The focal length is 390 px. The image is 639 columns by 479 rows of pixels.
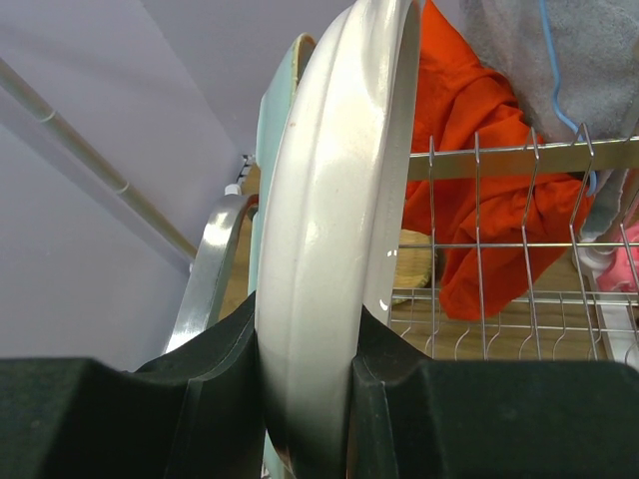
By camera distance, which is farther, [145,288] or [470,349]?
[145,288]

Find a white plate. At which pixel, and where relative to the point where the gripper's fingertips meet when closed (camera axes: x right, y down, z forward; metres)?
(339, 200), offset (0.010, -0.028, -0.071)

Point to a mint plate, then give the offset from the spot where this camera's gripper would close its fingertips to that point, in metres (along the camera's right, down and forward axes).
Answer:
[272, 130], offset (-0.015, -0.068, 0.021)

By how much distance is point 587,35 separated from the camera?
228 mm

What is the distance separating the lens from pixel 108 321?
609 mm

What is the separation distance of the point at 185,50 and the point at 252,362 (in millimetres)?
730

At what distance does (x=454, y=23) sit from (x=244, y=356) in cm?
43.4

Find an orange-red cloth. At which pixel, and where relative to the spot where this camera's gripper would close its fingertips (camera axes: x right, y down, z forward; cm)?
(457, 105), offset (13.2, -14.8, 21.2)

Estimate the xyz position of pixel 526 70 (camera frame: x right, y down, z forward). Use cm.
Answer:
(16.5, -14.0, 31.1)

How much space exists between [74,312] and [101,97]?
1.026 ft

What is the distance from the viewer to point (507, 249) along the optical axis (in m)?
0.360

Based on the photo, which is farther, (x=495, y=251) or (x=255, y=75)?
(x=255, y=75)

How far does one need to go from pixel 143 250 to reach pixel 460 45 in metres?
0.564

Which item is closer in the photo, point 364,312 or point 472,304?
point 364,312

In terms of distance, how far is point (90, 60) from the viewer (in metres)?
0.539

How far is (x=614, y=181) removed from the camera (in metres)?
0.289

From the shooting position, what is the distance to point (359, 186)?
0.077m

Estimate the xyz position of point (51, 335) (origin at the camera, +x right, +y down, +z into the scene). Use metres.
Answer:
(-0.368, 0.124, 0.525)

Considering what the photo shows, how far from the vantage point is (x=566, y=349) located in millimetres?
509

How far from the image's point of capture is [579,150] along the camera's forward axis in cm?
24.4
